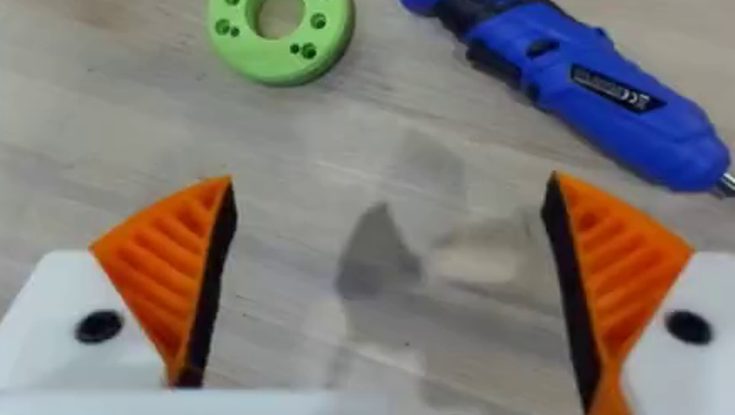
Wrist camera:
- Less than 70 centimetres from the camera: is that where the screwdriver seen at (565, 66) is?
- Yes
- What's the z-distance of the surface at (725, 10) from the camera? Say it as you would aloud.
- Thirty-five centimetres
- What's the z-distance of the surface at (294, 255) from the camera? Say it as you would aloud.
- Thirty-nine centimetres
